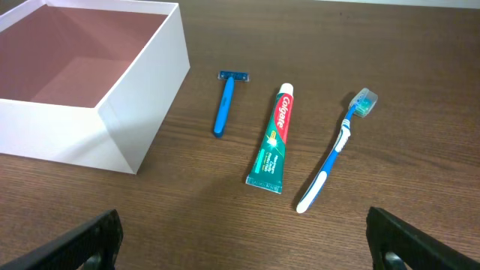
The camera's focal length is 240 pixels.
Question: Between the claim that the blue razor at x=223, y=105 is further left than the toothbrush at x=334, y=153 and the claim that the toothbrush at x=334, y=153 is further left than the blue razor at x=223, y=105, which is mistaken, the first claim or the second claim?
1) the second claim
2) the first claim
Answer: 1

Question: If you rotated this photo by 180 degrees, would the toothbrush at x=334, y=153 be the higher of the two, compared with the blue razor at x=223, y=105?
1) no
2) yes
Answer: 2

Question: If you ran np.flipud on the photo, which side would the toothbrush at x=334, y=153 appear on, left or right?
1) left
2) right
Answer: 2

